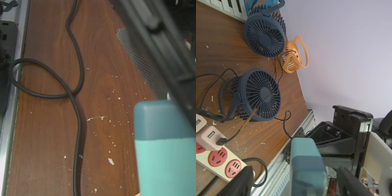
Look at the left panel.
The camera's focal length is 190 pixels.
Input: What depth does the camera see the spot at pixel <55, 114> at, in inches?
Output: It's roughly 15.2 in from the lens.
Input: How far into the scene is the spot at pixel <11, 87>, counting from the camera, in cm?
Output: About 42.1 cm from the camera.
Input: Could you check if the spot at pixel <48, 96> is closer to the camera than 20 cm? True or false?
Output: False
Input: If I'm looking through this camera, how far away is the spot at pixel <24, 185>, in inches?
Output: Depth: 12.6 in.
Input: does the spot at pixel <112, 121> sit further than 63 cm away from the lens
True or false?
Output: False
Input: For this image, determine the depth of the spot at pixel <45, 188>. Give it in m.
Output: It's about 0.316 m away.
